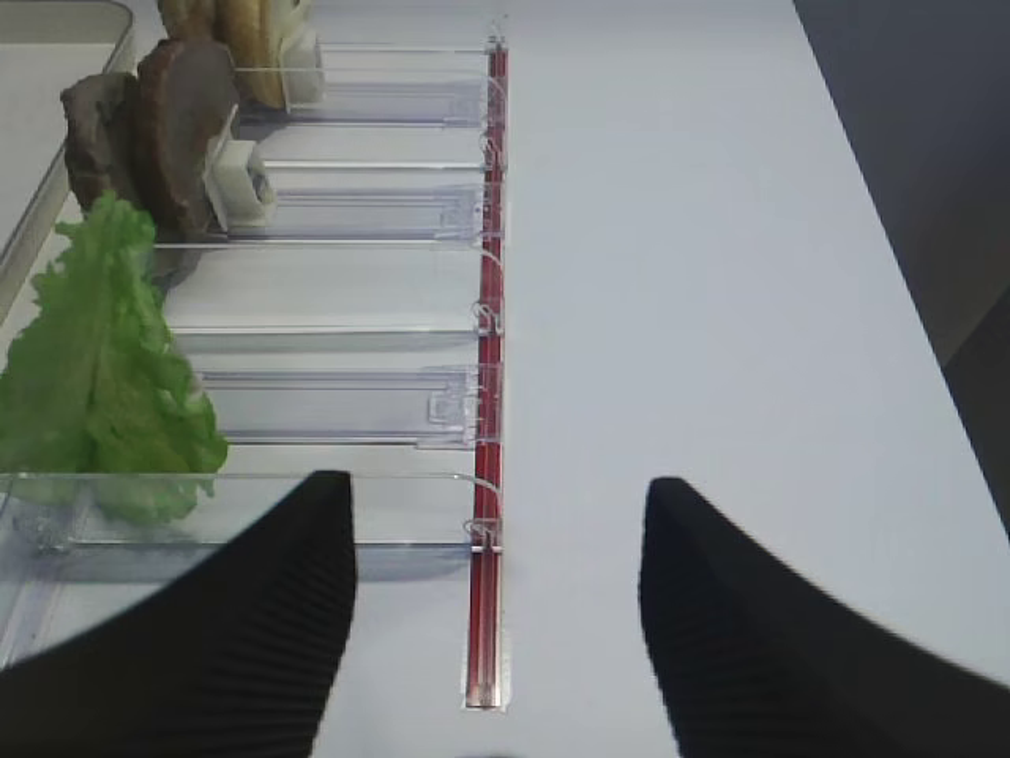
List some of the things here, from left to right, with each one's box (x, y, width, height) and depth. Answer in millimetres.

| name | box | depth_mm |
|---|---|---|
| green lettuce leaf | [0, 193, 227, 331] | 273 |
| bread slice | [218, 0, 93, 109] | 385 |

